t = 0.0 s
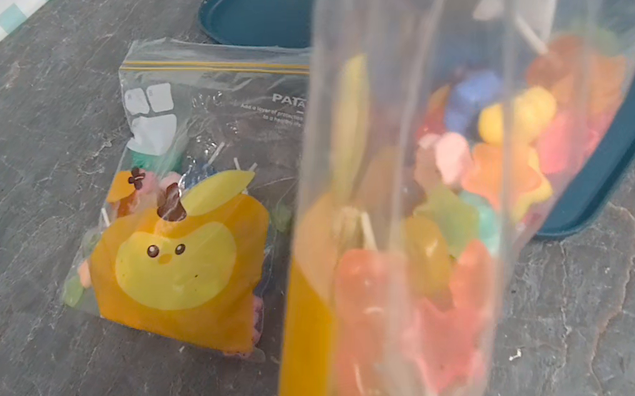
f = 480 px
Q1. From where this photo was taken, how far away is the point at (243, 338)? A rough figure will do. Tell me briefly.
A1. It's 12in away.

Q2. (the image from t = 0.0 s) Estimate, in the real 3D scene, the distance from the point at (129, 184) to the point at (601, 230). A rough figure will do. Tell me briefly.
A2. It's about 13in.

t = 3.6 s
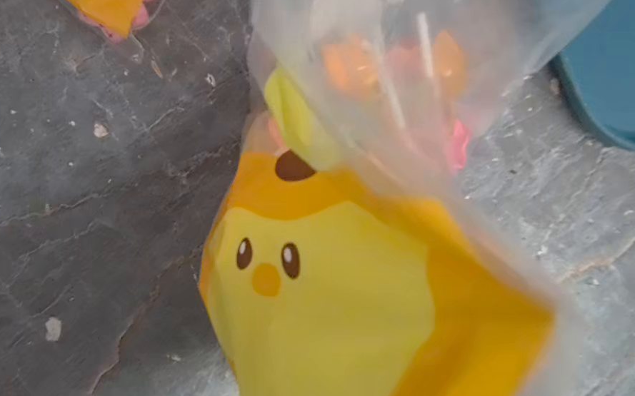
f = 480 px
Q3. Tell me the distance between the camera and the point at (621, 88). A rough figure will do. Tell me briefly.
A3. Around 8in.

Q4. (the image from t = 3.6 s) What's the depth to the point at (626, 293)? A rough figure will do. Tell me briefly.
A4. Looks like 8in.

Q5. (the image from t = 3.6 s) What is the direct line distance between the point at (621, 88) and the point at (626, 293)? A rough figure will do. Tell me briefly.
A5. About 3in apart.

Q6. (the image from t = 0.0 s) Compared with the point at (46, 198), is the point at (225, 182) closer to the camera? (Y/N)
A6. Y

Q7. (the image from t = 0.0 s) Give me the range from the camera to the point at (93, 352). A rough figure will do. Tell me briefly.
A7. Close to 13in.

